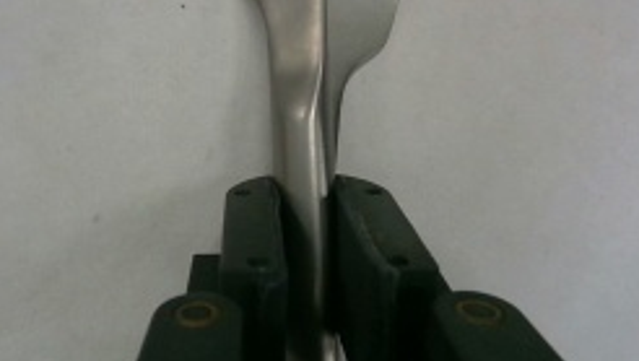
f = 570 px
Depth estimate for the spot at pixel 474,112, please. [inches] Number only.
4.9

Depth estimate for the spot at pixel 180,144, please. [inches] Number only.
4.3

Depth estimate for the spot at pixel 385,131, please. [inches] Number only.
4.7

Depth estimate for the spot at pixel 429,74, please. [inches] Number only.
4.9

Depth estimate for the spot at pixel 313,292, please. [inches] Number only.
3.6

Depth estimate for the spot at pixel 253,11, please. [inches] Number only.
4.3

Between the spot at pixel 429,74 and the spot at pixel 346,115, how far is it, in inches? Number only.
0.8

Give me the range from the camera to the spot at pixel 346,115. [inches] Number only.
4.6

